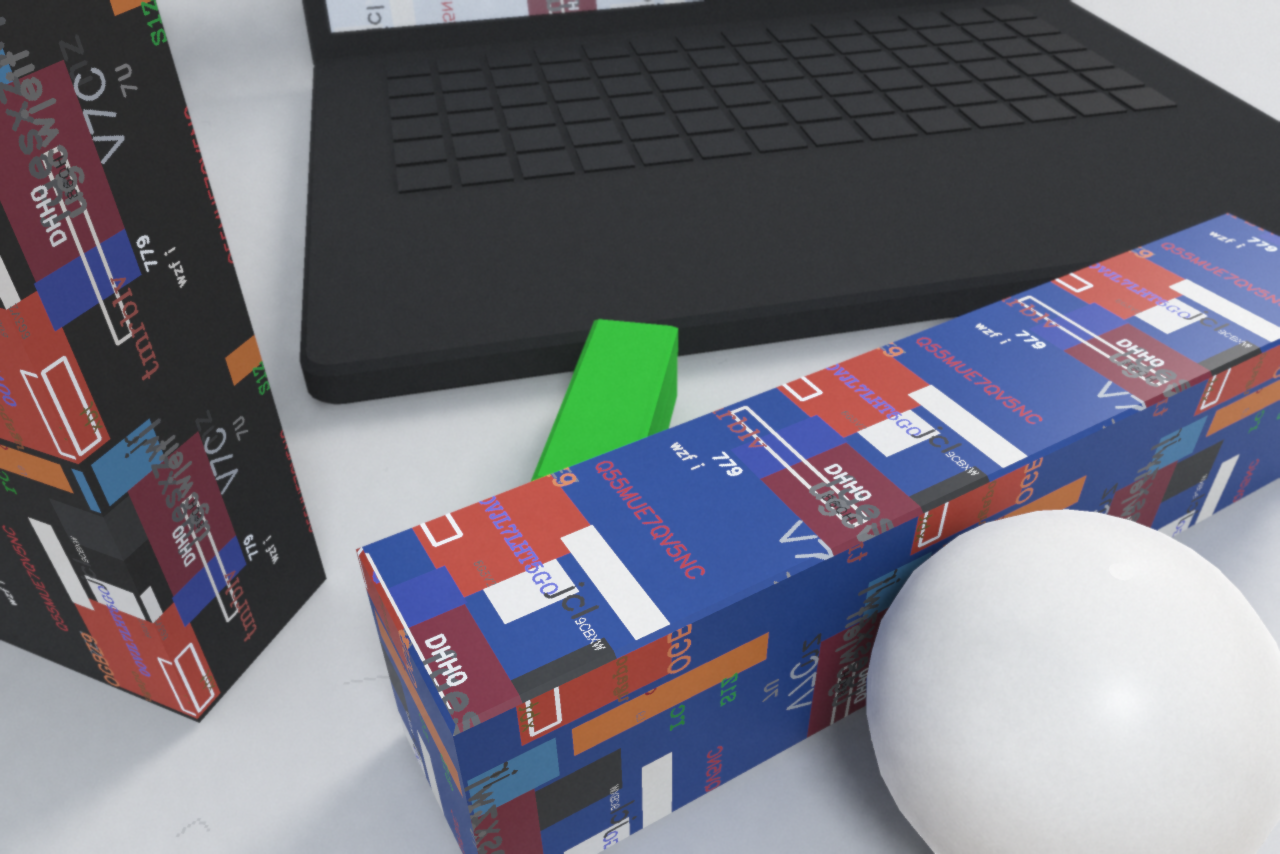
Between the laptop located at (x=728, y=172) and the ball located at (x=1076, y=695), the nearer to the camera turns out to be the ball.
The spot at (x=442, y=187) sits 12.5 inches from the camera.
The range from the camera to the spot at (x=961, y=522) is 6.5 inches.
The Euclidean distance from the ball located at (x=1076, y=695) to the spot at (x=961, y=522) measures 1.7 inches.
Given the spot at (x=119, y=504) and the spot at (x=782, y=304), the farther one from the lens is the spot at (x=782, y=304).
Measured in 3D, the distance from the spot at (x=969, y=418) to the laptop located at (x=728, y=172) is 6.7 inches.
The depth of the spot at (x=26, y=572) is 6.9 inches.
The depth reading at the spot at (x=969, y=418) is 6.9 inches.
